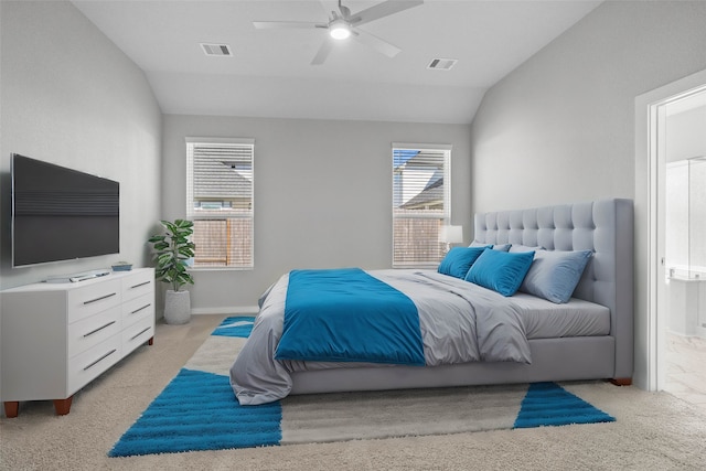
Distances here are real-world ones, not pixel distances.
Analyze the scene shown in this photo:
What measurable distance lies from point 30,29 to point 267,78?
93.6 inches

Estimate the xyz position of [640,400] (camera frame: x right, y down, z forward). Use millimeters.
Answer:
(1831, 1054, 2549)

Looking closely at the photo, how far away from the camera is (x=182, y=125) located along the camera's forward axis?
5109 mm

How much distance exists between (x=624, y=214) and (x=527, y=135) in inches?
63.1

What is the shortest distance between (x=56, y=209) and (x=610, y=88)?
4.14 m

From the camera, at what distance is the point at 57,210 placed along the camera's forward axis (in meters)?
2.81

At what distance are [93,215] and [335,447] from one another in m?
2.69

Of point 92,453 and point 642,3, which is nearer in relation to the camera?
point 92,453

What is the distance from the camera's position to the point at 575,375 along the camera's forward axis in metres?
2.71

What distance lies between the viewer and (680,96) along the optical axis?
8.11 ft

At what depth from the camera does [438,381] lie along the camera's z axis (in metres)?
2.55

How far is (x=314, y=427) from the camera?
2.18m

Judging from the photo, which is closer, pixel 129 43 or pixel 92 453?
pixel 92 453

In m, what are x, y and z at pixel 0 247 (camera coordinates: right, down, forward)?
(-2.11, 0.07, 2.39)

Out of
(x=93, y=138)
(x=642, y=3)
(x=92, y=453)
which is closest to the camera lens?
(x=92, y=453)

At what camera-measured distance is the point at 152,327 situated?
3.78 metres

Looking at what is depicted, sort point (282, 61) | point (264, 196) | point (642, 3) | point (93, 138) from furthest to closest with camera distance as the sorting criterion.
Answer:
point (264, 196) → point (282, 61) → point (93, 138) → point (642, 3)

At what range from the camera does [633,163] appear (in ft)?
9.27

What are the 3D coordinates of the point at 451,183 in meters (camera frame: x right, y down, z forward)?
(1.37, -0.72, 5.53)

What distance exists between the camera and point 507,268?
3105 mm

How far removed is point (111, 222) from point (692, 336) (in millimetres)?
5740

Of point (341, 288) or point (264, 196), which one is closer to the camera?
point (341, 288)

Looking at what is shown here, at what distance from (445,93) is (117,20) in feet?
11.7
